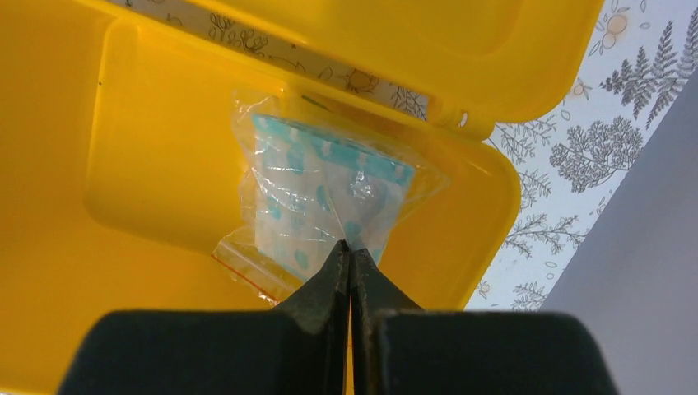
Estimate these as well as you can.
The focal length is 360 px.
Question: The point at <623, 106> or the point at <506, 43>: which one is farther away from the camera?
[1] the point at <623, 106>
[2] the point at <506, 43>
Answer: 1

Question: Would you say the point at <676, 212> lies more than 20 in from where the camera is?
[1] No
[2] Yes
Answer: 1

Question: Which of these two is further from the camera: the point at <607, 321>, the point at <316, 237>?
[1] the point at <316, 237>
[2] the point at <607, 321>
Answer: 2

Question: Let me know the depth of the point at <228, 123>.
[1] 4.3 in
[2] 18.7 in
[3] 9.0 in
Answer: 3

